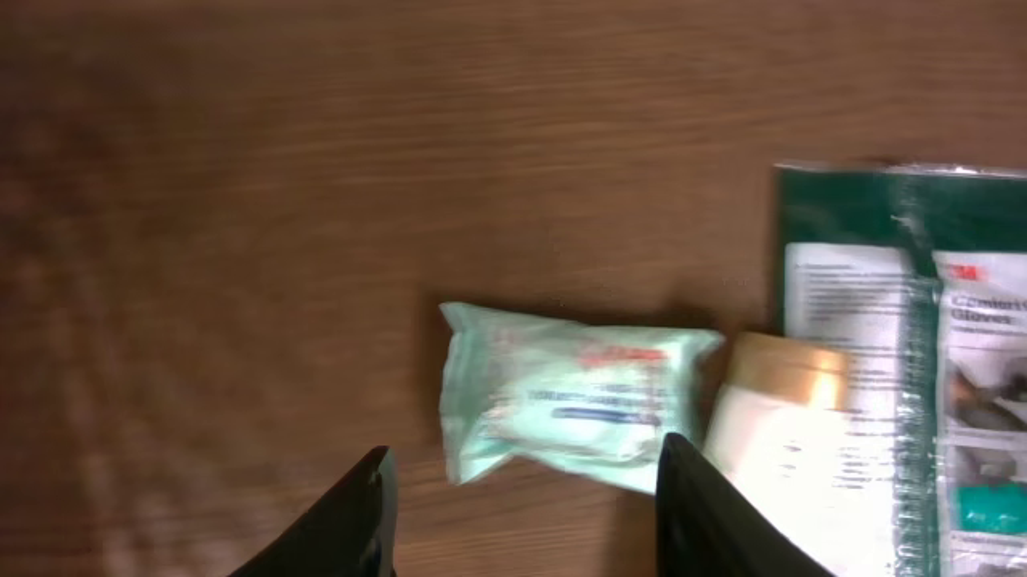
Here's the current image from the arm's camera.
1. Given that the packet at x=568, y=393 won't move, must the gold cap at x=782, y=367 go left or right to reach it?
left
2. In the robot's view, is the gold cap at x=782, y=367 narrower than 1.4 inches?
yep
